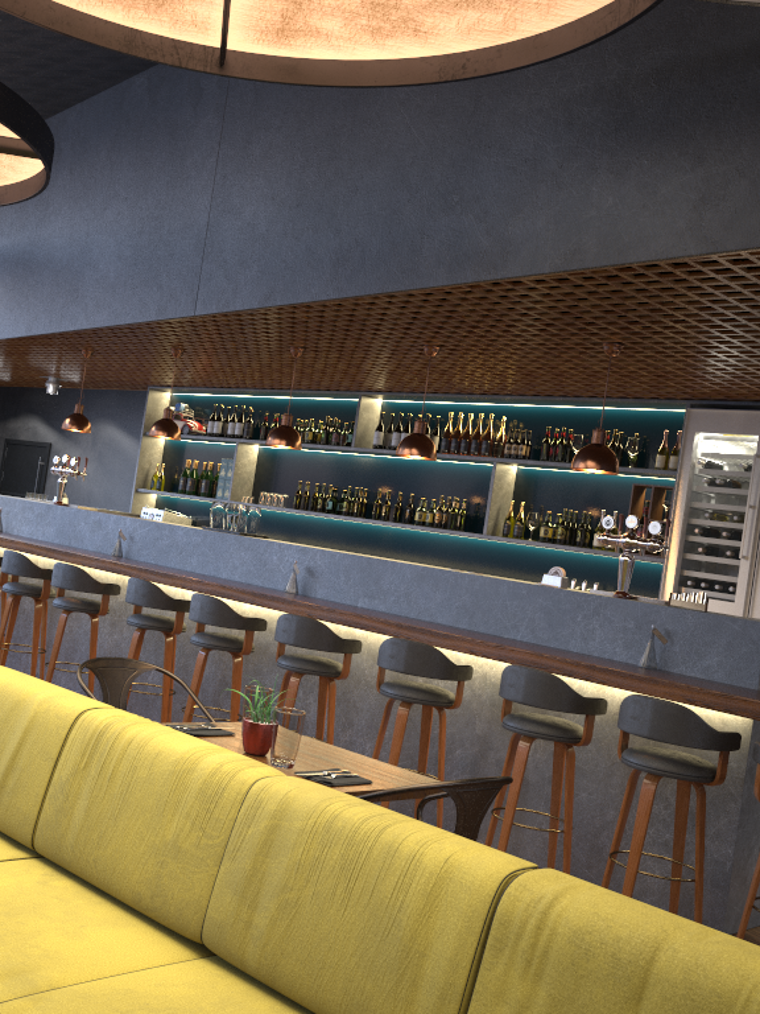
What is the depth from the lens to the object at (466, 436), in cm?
898.1
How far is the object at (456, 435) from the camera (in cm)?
905.0
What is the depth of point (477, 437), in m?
8.861
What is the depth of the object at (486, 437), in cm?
883.3
